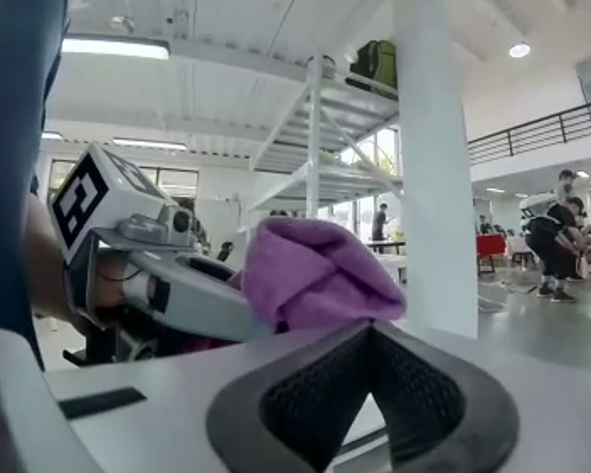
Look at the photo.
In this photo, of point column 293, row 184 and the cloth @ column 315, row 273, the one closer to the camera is the cloth @ column 315, row 273.
